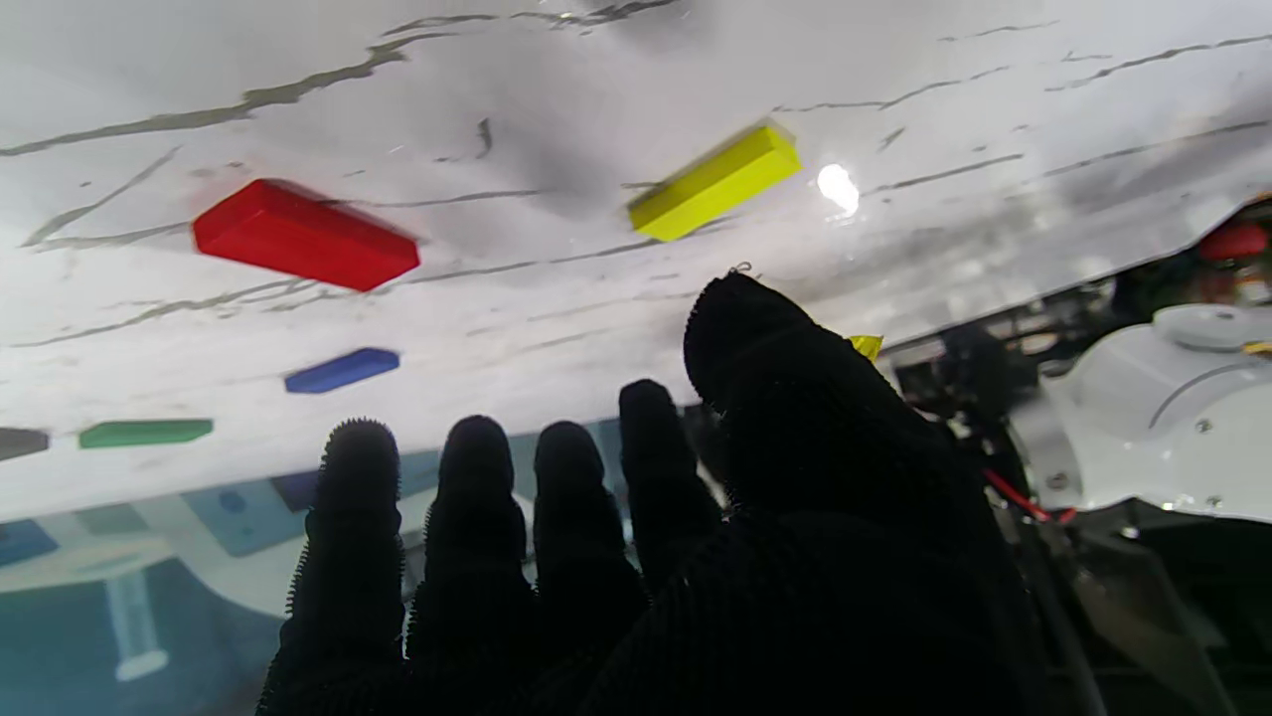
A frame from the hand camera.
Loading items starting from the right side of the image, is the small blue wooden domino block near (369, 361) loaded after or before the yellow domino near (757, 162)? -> after
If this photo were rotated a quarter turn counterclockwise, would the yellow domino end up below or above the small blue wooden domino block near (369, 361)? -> above
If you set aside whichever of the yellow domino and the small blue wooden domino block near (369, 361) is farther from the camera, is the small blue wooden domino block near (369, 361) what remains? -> no
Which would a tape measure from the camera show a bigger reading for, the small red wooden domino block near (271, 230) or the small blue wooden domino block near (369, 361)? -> the small blue wooden domino block
